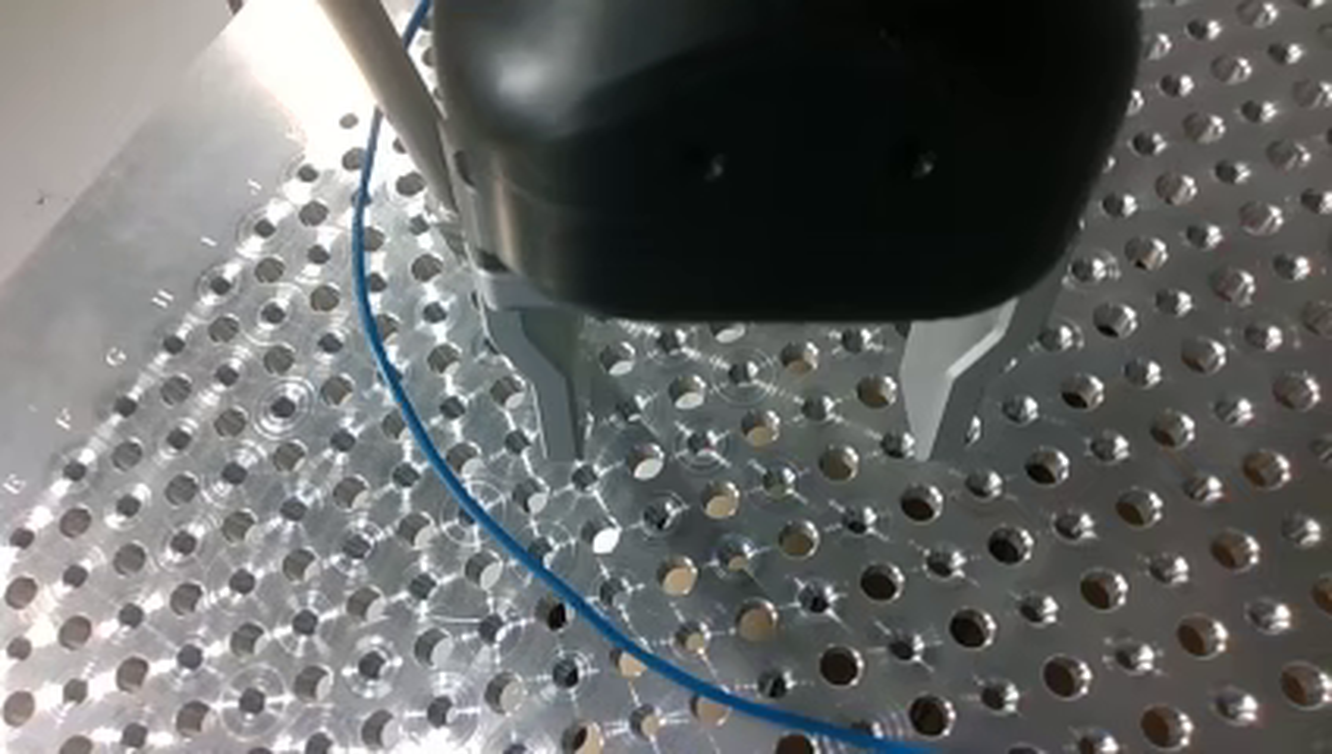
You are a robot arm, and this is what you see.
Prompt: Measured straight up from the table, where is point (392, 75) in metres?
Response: 0.062

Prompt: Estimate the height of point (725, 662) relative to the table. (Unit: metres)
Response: 0.000

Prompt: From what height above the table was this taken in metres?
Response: 0.211

